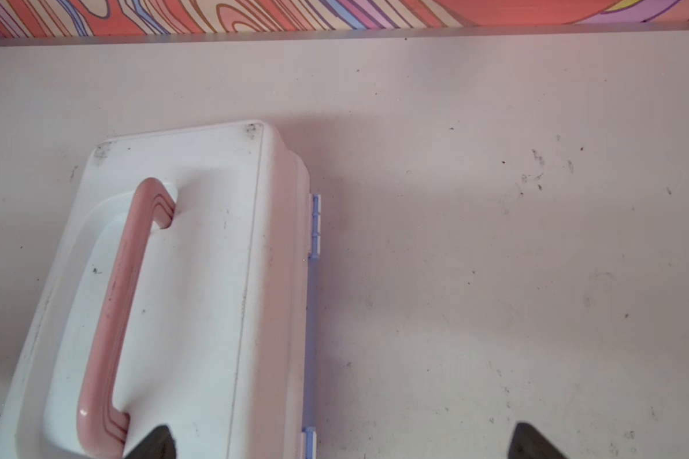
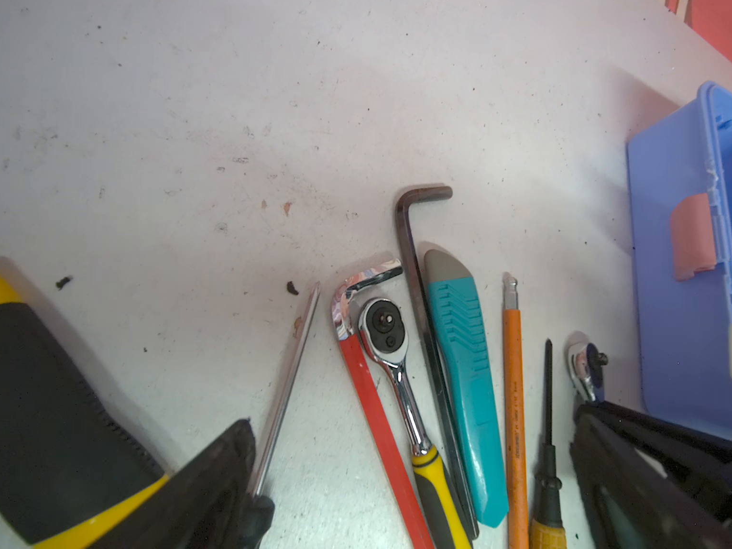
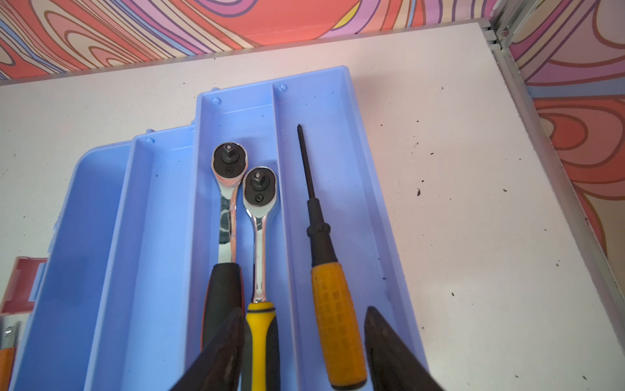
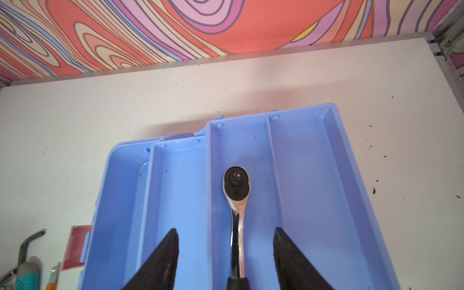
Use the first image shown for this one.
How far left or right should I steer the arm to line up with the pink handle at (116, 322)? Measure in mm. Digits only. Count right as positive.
-111
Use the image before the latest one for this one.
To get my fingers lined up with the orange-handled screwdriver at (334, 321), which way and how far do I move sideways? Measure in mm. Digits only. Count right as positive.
18
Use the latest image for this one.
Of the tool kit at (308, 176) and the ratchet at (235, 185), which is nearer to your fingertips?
ratchet
